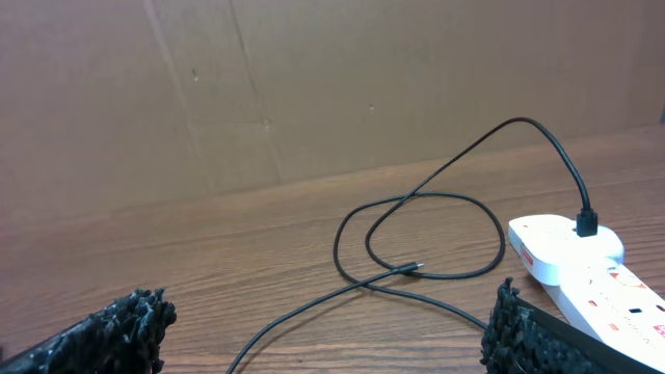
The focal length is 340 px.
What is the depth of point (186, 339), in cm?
34.5
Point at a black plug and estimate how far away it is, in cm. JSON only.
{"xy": [587, 217], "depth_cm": 27.2}
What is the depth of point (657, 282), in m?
0.291
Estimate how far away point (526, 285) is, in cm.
31.8
